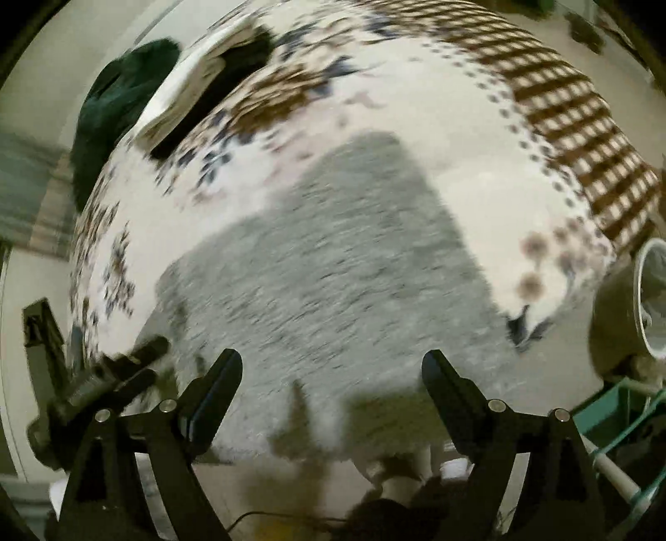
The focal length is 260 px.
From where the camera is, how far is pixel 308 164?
0.807 feet

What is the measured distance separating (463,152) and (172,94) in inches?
18.66

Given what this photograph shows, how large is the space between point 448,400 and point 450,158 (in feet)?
0.694

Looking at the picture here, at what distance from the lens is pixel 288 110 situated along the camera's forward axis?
0.876 feet

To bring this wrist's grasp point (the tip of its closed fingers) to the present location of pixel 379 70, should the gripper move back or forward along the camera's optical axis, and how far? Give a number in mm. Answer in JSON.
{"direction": "forward", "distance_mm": 96}

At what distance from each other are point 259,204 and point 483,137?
0.246 m

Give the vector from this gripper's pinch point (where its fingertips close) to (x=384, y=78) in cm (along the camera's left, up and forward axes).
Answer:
(-6.0, 27.2, 9.4)

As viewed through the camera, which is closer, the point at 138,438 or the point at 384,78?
the point at 138,438

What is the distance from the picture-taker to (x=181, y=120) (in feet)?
1.120

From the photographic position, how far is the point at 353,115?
0.234 m

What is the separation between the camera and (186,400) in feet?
0.233

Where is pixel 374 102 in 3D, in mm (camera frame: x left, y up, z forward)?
(-47, 194, 227)

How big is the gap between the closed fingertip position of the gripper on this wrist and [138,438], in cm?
10.0

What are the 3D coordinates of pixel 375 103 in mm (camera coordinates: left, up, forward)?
(-47, 192, 226)

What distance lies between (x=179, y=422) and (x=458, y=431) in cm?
9.4

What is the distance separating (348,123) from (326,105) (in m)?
0.045

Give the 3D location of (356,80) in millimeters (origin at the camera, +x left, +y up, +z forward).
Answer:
(-30, 240, 236)

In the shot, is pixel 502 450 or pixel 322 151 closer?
pixel 502 450

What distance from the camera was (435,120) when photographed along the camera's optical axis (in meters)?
0.205

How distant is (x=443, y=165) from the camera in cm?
20.5

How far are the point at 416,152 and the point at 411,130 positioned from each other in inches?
1.03

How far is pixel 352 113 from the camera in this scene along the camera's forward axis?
235 millimetres

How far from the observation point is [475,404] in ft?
0.229

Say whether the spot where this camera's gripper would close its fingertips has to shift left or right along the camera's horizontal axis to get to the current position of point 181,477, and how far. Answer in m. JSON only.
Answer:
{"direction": "left", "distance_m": 0.036}
